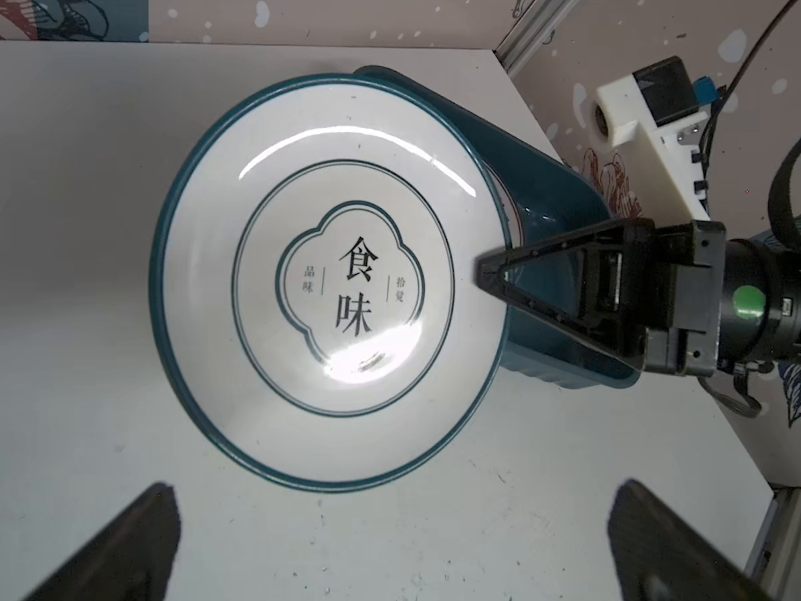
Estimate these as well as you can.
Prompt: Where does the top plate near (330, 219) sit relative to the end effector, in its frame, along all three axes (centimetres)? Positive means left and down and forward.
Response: (+2.7, -0.1, +13.6)

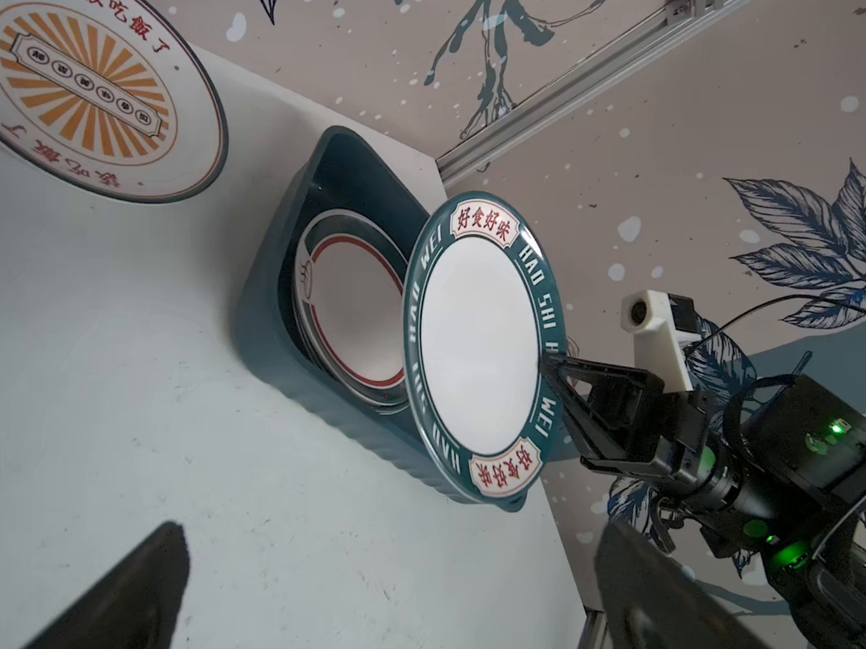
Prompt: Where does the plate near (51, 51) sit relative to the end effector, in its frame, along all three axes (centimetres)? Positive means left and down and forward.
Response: (+21.6, -9.5, +25.6)

